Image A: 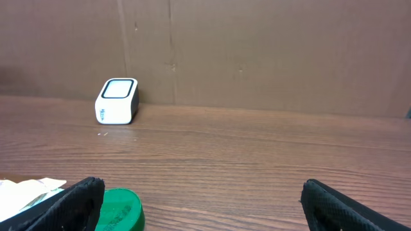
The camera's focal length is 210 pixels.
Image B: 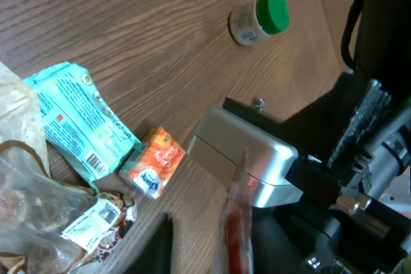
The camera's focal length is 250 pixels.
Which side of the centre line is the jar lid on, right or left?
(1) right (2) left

(1) right

